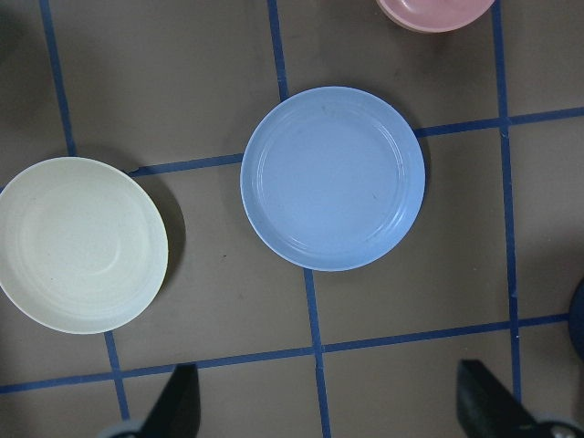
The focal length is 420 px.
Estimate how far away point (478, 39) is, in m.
0.466
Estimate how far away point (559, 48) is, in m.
0.467
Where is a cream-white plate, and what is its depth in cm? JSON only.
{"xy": [84, 245], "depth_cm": 49.1}
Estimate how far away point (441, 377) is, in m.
0.523
